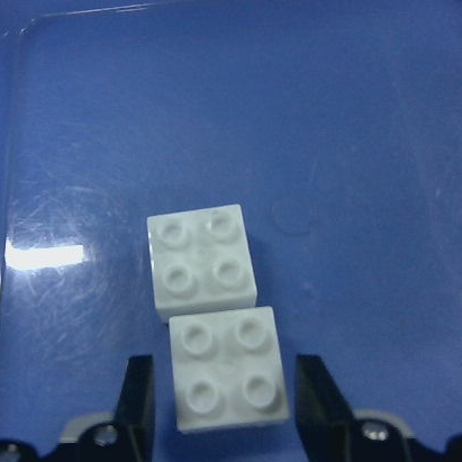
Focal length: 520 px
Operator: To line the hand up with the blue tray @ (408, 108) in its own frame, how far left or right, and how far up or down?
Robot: It's 7.8 centimeters to the right and 8.8 centimeters up in the gripper's frame.
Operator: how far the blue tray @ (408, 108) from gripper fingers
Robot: It measures 13.2 centimeters.
